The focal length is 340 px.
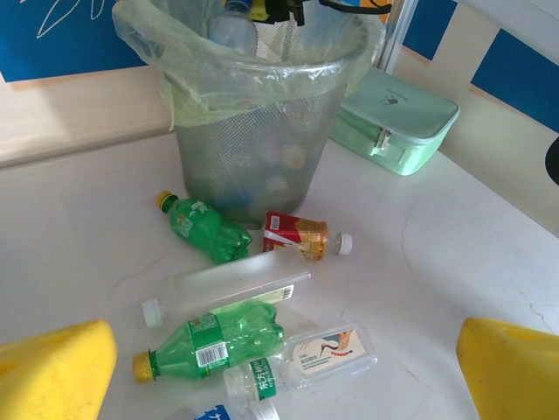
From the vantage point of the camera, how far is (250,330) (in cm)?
37.6

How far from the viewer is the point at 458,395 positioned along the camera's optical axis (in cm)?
40.5

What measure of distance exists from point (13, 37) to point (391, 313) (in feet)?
2.163

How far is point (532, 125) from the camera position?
668mm

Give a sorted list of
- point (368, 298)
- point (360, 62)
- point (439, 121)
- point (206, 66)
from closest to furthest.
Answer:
point (206, 66) < point (360, 62) < point (368, 298) < point (439, 121)

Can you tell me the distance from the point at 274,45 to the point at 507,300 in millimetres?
533

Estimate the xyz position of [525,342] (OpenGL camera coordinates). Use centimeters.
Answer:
(5.3, -2.9, -7.4)

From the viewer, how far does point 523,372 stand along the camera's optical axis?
6.9cm

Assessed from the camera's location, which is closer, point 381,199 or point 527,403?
point 527,403

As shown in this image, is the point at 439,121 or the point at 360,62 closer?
the point at 360,62

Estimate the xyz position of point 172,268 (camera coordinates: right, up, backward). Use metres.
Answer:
(-0.149, -0.081, -0.475)

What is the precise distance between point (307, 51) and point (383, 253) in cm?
33.7

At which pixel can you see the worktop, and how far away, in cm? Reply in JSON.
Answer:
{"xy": [437, 254], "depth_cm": 55.5}

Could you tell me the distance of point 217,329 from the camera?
14.29 inches

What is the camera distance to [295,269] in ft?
1.436

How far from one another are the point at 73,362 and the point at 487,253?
634 mm

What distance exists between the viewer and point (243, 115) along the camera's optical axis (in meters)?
0.385

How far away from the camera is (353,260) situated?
525mm
